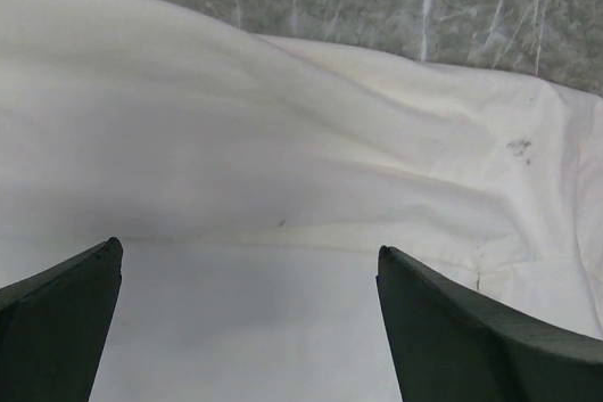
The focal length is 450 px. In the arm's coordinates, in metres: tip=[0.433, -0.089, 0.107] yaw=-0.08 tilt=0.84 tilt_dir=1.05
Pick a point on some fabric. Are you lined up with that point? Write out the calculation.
Fabric: pixel (81, 112)
Where the gripper would land, going straight down: (180, 211)
Gap right in the picture ≈ -0.045 m
Gap up in the picture ≈ 0.050 m
Picture right, in the arm's axes = (cos(yaw), sin(yaw)) = (cos(-0.08), sin(-0.08)) = (0.997, -0.080)
Picture up, in the arm's axes = (-sin(yaw), cos(yaw)) = (0.080, 0.997)
Move = gap right × picture right + gap up × picture up = -0.045 × (0.997, -0.080) + 0.050 × (0.080, 0.997) = (-0.041, 0.053) m
New position = tip + move = (0.433, -0.089) + (-0.041, 0.053) = (0.392, -0.036) m
Distance to move = √((-0.041)² + 0.053²) = 0.067 m
Lined up (within 0.02 m)? 0.067 ≥ 0.02, so no
